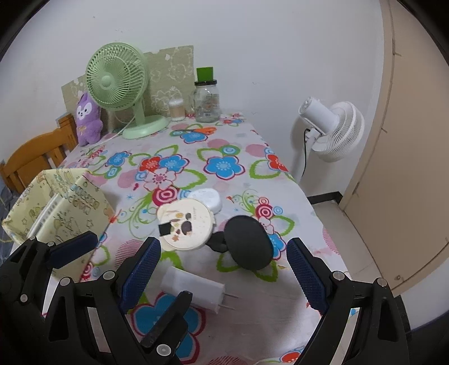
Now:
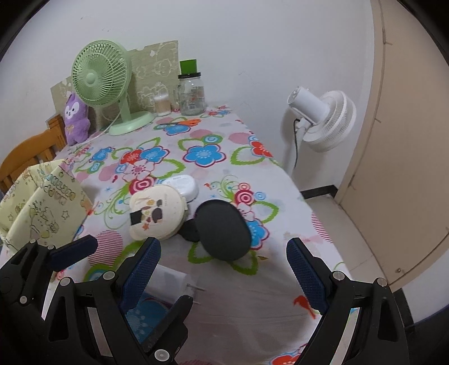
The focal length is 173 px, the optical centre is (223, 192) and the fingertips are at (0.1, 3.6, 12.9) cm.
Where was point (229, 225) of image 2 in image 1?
[253, 238]
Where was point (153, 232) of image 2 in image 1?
[183, 244]
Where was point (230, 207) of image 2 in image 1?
[254, 222]
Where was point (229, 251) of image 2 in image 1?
[254, 261]
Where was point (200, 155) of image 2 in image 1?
[220, 166]
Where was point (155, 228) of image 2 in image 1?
[184, 239]
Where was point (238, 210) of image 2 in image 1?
[260, 224]
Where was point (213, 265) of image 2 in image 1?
[239, 273]
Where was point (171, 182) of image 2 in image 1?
[197, 195]
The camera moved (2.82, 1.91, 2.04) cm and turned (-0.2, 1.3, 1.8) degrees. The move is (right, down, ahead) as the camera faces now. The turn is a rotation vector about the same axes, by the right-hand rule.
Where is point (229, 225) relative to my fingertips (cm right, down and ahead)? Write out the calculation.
In image 1: (253, 238)
Lens distortion: too large to triangulate
Depth by eye ≈ 18.0 cm
Right of the camera = (x − centre x) × depth / focal length = (229 − 223) × 18.0 / 173 = 0.6 cm
Down from the camera = (y − centre y) × depth / focal length = (225 − 192) × 18.0 / 173 = 3.4 cm
Offset = (right, down, depth) − fingertips = (0.6, 3.4, 18.0) − (0.1, 3.6, 12.9) = (0.5, -0.2, 5.1) cm
Would closing now pinch that exact spot? no
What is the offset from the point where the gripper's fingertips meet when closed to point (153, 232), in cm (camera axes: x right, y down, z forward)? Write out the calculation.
In image 1: (183, 244)
Lens distortion: too large to triangulate
Depth by eye ≈ 18.4 cm
Right of the camera ≈ -7.9 cm
Down from the camera ≈ 4.6 cm
Offset = (right, down, depth) − fingertips = (-7.9, 4.6, 18.4) − (0.1, 3.6, 12.9) = (-8.0, 1.0, 5.5) cm
Would closing now pinch that exact spot? no
